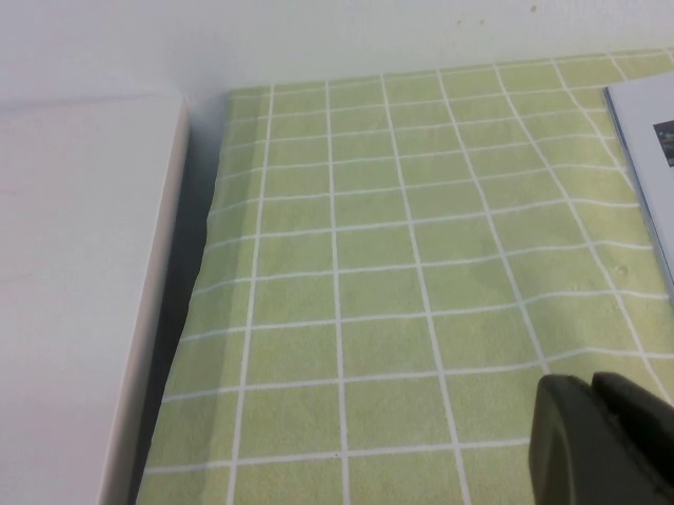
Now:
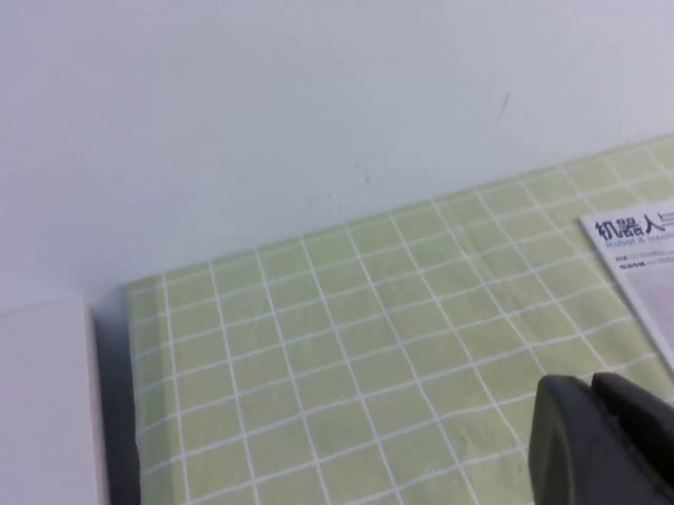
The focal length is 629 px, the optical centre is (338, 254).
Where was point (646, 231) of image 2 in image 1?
out of view
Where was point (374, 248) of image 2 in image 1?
[526, 86]
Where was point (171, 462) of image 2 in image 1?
[241, 240]
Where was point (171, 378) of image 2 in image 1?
[260, 169]
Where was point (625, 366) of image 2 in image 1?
out of view
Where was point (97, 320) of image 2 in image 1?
[193, 128]
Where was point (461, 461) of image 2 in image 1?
[617, 292]
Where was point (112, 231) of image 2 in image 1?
[226, 14]
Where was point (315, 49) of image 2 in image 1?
out of view
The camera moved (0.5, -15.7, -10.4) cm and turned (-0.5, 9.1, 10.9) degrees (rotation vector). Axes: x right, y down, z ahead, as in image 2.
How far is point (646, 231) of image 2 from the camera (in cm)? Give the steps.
Match in image 1: out of view, so can't triangulate
Estimated depth ≈ 60.8 cm
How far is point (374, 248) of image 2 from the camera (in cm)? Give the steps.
Match in image 1: (526, 86)
Lens distortion: small
Without the rotation = (526, 86) rotated by (0.5, -9.1, -10.9) degrees = (388, 63)
Shift in y = 63 − 248 = -185 px
Pixels from centre = 63 − 254 = -191 px
Depth = (focal length × move down − pixels from centre × move ahead) / shift = (629 × (-15.7) − (-191) × (-10.4)) / (-185) = (-9875.3 − 1986.4) / (-185) = -11861.7 / (-185) = 64.1 cm
